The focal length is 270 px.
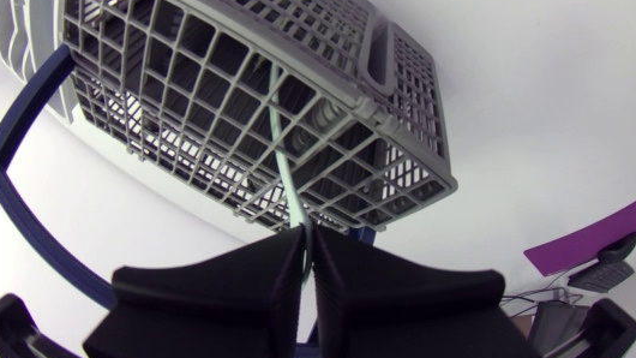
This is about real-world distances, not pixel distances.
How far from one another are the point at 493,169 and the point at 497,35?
162 mm

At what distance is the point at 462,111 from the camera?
0.21 m

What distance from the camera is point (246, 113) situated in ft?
0.39

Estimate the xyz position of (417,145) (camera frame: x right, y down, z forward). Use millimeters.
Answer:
(41, -13, 108)

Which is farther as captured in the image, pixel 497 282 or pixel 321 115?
pixel 321 115

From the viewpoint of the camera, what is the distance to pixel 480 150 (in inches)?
9.68

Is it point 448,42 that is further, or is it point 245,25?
point 448,42

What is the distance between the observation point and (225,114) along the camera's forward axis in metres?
0.11

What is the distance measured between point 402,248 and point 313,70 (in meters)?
0.46

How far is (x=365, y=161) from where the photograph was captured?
0.401ft

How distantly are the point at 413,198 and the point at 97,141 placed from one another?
65.3cm

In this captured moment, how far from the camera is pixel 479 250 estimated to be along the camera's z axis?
429 millimetres

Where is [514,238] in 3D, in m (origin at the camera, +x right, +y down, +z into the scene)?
(0.335, 0.108, 0.370)

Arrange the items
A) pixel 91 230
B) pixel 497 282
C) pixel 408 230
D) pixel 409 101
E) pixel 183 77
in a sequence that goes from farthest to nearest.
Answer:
pixel 91 230 > pixel 408 230 > pixel 409 101 > pixel 183 77 > pixel 497 282

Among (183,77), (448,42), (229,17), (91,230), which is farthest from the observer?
(91,230)

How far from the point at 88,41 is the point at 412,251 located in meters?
0.54

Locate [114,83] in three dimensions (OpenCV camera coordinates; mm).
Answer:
(-109, -49, 109)

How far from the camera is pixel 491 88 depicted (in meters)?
0.19

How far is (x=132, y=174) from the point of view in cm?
55.4

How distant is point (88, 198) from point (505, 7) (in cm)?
81.0

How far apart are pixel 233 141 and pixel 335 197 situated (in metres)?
0.06

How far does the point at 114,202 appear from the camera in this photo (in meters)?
0.54

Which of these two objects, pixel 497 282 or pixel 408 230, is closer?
pixel 497 282
